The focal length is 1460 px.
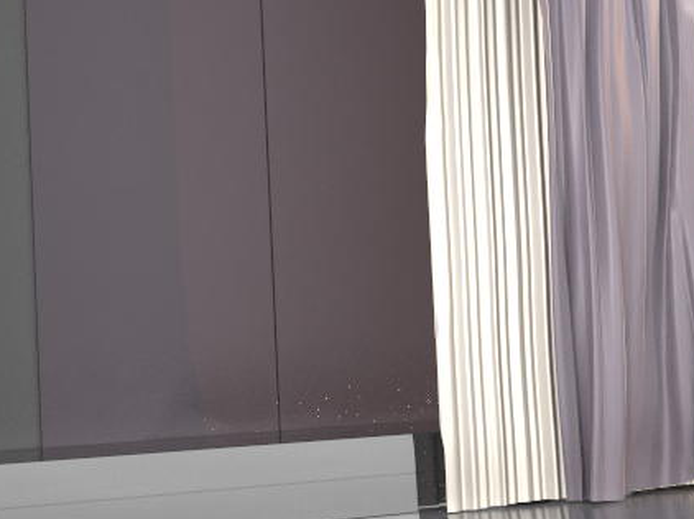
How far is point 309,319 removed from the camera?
651 centimetres

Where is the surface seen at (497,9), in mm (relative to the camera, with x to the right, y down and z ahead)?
(585, -974, 5664)

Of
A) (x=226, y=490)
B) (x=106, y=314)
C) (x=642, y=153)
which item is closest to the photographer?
(x=226, y=490)

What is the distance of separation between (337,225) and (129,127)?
100 cm

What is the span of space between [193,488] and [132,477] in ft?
0.72

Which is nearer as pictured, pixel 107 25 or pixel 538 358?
pixel 538 358

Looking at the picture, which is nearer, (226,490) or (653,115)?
(226,490)

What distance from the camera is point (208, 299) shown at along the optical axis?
6366 millimetres

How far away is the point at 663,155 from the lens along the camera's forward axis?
581 centimetres

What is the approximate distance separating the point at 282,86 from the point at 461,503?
2.14m

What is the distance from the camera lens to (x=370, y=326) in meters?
6.61

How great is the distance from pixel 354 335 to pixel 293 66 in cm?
123

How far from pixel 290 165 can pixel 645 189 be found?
5.50 feet

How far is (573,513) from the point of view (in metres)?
5.16

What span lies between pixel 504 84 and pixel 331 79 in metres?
1.22

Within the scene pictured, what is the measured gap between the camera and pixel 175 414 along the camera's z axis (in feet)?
20.6

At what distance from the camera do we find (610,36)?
5.63 meters

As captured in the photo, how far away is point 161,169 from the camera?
634 centimetres

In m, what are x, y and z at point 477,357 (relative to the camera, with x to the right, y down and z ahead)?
(0.49, 0.37, 5.50)

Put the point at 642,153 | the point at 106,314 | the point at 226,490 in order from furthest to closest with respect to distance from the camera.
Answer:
1. the point at 106,314
2. the point at 642,153
3. the point at 226,490

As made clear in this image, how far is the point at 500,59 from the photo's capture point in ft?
18.5

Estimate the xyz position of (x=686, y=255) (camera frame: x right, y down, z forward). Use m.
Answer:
(1.35, -0.02, 5.71)

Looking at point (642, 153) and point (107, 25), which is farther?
point (107, 25)
